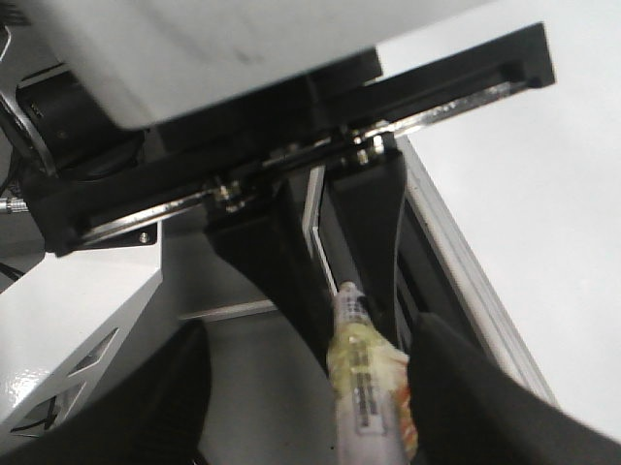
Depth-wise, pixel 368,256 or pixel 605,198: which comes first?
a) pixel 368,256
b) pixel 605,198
a) pixel 368,256
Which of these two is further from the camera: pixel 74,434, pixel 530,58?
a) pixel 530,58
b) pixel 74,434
a) pixel 530,58
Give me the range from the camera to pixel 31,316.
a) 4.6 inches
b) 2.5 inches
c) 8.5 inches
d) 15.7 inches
d) 15.7 inches
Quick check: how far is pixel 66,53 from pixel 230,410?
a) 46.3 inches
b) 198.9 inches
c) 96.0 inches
a) 46.3 inches
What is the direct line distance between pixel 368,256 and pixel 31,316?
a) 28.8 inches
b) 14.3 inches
b) 14.3 inches
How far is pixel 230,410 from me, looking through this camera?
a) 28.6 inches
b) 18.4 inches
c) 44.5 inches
c) 44.5 inches
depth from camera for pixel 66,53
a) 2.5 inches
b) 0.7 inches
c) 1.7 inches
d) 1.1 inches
a) 2.5 inches
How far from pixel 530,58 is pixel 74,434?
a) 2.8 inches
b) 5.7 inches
b) 5.7 inches
